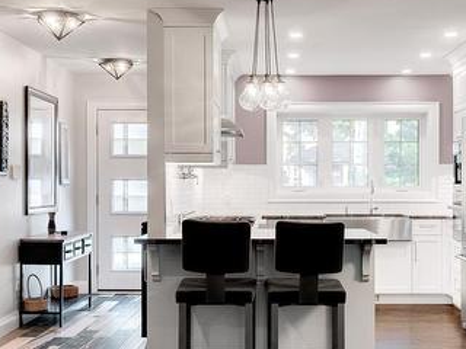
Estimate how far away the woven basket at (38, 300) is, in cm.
571.1
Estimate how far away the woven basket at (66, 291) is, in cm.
703.5
